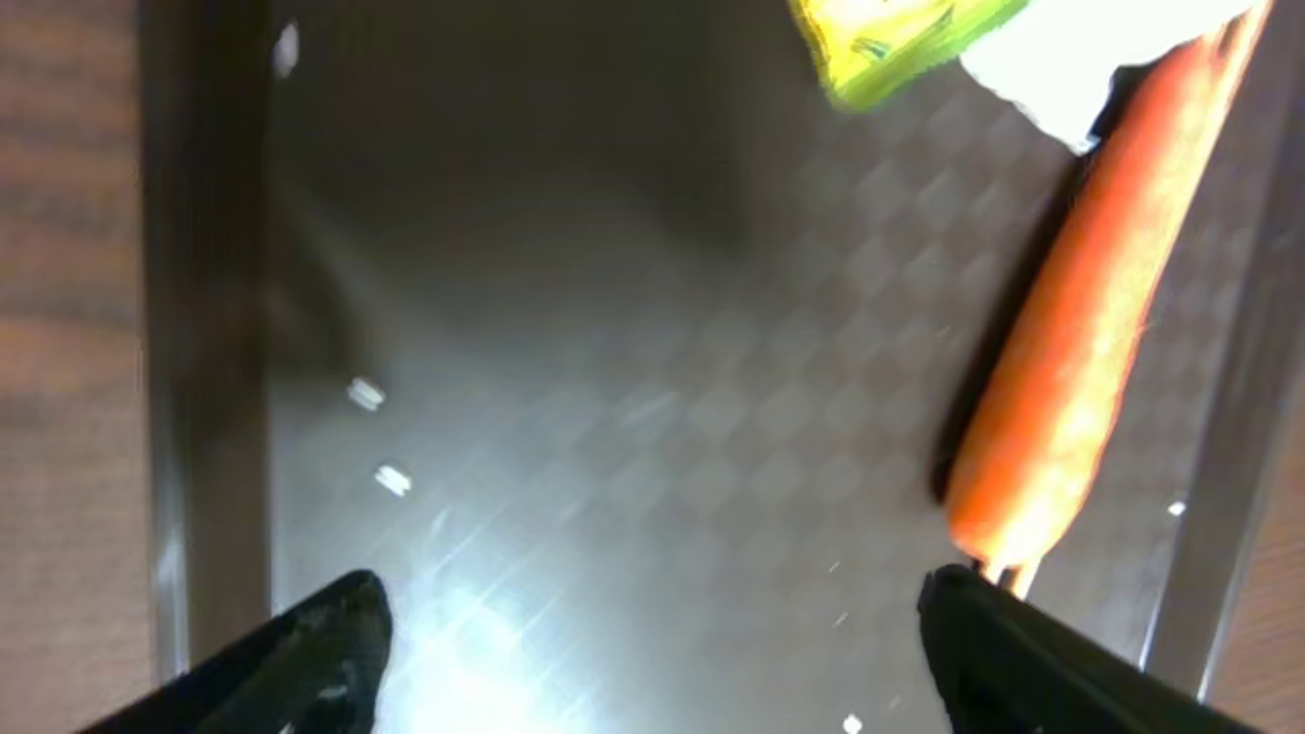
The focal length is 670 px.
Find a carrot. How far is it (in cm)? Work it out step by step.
Location: (1049, 406)
Edges: (1051, 253), (1153, 294)
Size in the image = √((1153 − 1051)² + (294 − 253)²) = 110 px
True size ≈ 2.6 cm
Depth = focal length × true size ÷ size in the image = 670 × 2.6 ÷ 110 = 15.8 cm
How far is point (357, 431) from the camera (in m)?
0.13
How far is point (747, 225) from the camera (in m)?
0.15
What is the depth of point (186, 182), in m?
0.11
